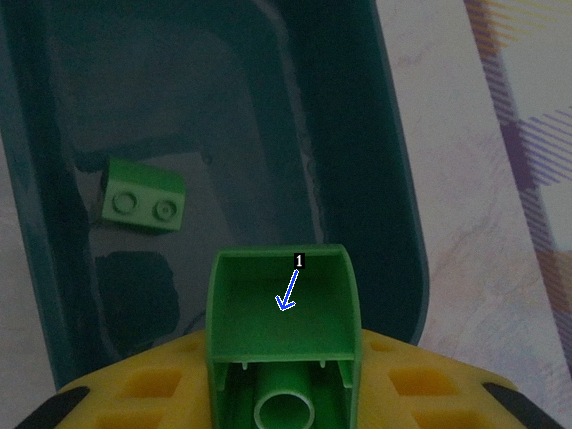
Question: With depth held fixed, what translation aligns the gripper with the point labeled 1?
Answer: left 0.0 centimetres and up 1.5 centimetres

